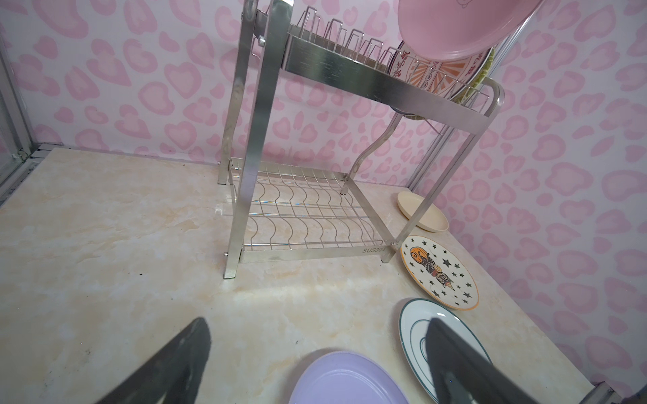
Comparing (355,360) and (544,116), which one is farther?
(544,116)

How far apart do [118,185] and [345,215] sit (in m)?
0.546

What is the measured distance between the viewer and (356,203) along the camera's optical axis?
746mm

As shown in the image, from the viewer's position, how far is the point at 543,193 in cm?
65.8

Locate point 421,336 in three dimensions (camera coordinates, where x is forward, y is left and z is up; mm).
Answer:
(446, -211, -249)

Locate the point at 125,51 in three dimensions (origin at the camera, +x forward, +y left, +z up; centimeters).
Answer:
(46.6, 39.1, 29.3)

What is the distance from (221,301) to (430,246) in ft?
1.928

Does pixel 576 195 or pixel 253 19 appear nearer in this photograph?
pixel 253 19

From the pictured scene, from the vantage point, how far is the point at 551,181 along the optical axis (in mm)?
644

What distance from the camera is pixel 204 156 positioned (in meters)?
0.649

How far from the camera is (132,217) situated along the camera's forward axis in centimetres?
42.8

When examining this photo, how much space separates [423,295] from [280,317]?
13.91 inches

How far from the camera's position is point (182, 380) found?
0.258ft

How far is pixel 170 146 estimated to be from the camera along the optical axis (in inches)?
23.75

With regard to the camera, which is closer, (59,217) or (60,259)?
(60,259)

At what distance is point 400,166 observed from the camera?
95.2 centimetres

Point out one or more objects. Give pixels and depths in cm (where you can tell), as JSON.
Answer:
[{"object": "orange-rayed plate", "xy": [420, 69]}, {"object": "pink plate", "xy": [462, 27]}, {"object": "rack", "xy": [349, 74], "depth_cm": 25.8}]

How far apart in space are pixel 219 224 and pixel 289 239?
0.157m
